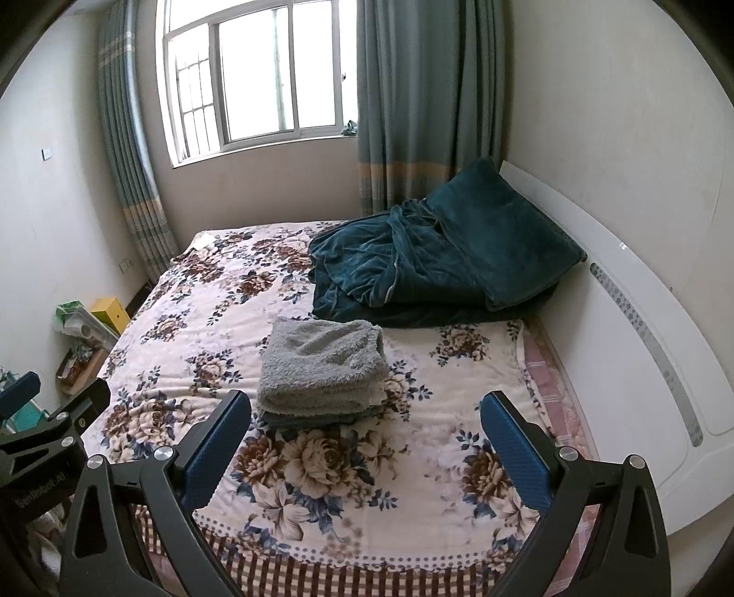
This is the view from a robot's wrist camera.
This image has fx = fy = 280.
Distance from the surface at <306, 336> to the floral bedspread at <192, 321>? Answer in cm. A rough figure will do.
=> 62 centimeters
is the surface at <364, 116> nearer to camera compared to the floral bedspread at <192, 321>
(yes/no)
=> no
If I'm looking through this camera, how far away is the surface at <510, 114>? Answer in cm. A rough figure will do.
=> 120 centimeters
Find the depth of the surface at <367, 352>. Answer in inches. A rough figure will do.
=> 25 inches
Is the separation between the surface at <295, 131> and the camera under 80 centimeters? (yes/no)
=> no
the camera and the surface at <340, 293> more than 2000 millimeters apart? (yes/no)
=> no
